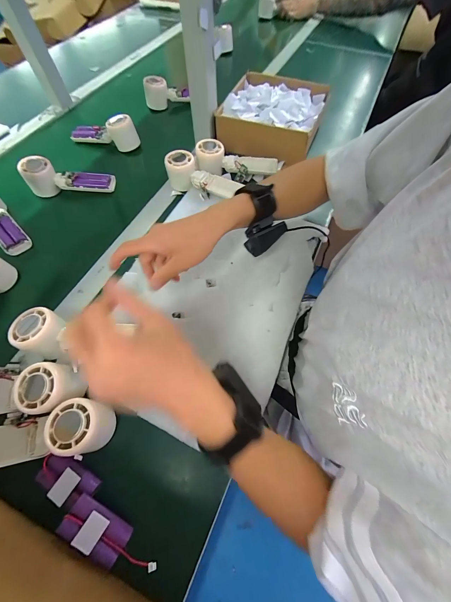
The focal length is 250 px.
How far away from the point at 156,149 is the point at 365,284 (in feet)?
2.029

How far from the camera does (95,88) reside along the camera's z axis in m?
0.714

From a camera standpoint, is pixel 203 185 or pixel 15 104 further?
pixel 15 104

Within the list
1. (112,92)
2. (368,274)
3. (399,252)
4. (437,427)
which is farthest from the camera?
(112,92)

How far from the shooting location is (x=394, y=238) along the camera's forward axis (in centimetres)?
22.4

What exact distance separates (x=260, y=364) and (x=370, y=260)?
0.186 metres

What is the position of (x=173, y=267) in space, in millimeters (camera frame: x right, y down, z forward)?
(-66, -42, 315)

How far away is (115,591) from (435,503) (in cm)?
27.6

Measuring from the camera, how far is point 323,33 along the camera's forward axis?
35.71 inches

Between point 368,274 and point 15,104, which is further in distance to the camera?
point 15,104

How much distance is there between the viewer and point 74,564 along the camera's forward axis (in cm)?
23.4

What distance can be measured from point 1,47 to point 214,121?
4.461 ft

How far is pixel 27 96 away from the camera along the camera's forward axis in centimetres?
78.2

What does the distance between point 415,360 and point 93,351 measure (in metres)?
0.226

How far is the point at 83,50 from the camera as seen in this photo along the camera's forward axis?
0.982m

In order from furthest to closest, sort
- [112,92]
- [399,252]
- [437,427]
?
1. [112,92]
2. [399,252]
3. [437,427]

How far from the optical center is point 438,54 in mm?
943

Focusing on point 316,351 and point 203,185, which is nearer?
point 316,351

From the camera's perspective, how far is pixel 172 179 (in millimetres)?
493

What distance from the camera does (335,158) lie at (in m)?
0.352

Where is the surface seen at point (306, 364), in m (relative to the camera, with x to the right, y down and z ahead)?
(0.107, 0.084, 0.329)

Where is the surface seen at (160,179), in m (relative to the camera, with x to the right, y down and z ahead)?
(-0.167, -0.313, 0.644)

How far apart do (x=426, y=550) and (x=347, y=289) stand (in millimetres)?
205
